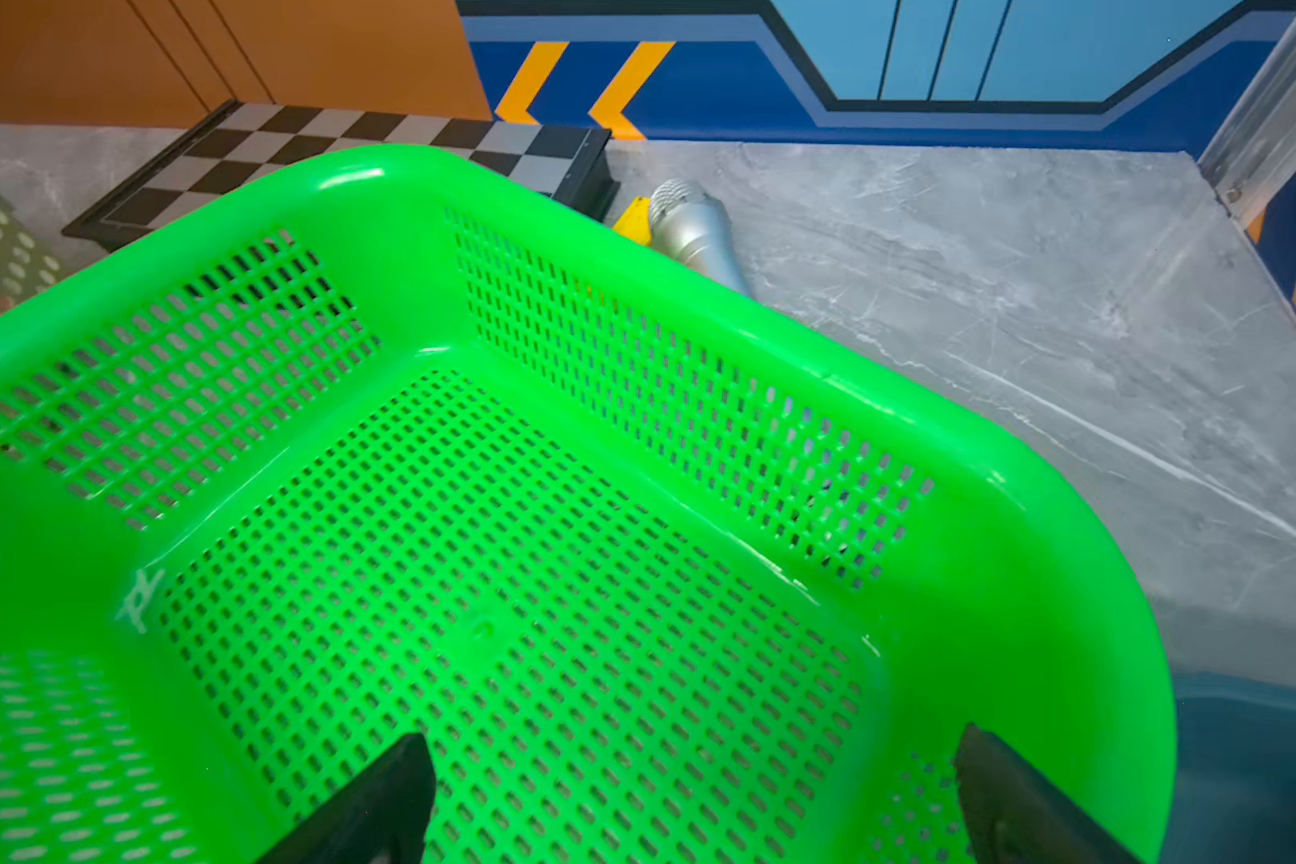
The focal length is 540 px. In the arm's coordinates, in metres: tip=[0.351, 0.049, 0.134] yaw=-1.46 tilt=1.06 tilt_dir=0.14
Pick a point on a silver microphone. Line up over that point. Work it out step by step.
Silver microphone: pixel (690, 218)
Spot straight below the gripper: (716, 808)
Gap right in the picture ≈ -0.012 m
Gap up in the picture ≈ 0.266 m
Picture right, in the arm's axes = (cos(yaw), sin(yaw)) = (cos(-1.46), sin(-1.46)) = (0.111, -0.994)
Picture up, in the arm's axes = (-sin(yaw), cos(yaw)) = (0.994, 0.111)
Move = gap right × picture right + gap up × picture up = -0.012 × (0.111, -0.994) + 0.266 × (0.994, 0.111) = (0.263, 0.041) m
Goal = tip + move = (0.351, 0.049) + (0.263, 0.041) = (0.614, 0.090) m
Distance to move = √(0.263² + 0.041²) = 0.266 m
Lined up already (within 0.02 m)? 0.266 ≥ 0.02, so no
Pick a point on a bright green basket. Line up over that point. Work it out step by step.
Bright green basket: pixel (392, 463)
Spot straight below the gripper: (716, 808)
Gap right in the picture ≈ -0.165 m
Gap up in the picture ≈ 0.139 m
Picture right, in the arm's axes = (cos(yaw), sin(yaw)) = (cos(-1.46), sin(-1.46)) = (0.111, -0.994)
Picture up, in the arm's axes = (-sin(yaw), cos(yaw)) = (0.994, 0.111)
Move = gap right × picture right + gap up × picture up = -0.165 × (0.111, -0.994) + 0.139 × (0.994, 0.111) = (0.120, 0.179) m
Goal = tip + move = (0.351, 0.049) + (0.120, 0.179) = (0.471, 0.228) m
Distance to move = √(0.120² + 0.179²) = 0.216 m
Lined up already (within 0.02 m)? 0.216 ≥ 0.02, so no
